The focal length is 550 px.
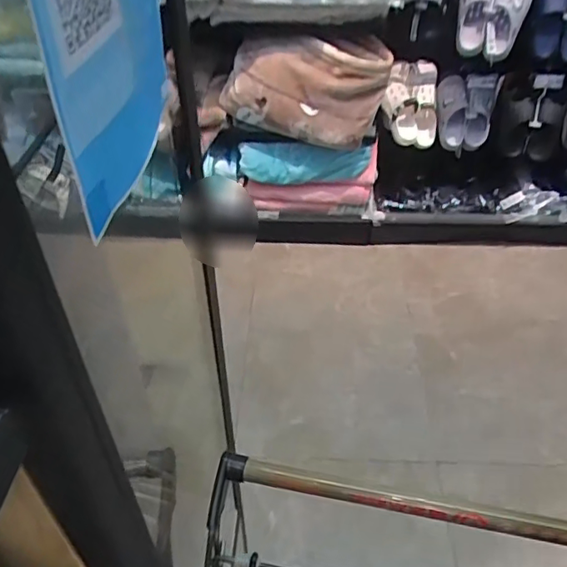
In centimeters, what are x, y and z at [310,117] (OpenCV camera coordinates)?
(8.8, -53.6, 177.2)

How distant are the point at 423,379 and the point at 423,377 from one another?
0.01 meters

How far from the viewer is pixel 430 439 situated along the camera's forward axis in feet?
5.37

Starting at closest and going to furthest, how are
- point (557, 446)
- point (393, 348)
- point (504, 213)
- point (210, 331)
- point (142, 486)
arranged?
point (142, 486), point (210, 331), point (557, 446), point (393, 348), point (504, 213)

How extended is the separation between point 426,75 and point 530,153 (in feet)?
1.51

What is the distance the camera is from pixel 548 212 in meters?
2.01

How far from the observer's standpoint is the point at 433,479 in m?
1.54

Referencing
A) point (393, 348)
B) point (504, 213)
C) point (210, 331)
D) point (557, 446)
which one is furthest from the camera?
point (504, 213)

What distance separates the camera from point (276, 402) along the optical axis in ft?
5.63

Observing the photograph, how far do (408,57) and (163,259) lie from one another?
4.646 ft

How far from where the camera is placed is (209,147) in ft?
6.76

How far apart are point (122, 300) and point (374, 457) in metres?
1.16

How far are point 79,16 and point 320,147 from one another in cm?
166.0

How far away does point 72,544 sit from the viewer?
374 millimetres

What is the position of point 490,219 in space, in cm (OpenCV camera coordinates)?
(78.8, -24.2, 208.1)

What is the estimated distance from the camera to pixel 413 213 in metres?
2.12

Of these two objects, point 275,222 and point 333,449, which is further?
point 275,222

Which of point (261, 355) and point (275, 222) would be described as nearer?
point (261, 355)

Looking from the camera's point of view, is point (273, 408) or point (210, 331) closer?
point (210, 331)

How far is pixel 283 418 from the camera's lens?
1.70 meters

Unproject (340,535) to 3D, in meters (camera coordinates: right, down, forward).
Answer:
(0.151, 0.668, 1.450)

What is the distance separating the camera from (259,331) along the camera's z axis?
77.39 inches

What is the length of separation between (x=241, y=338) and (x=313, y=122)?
78.2 cm
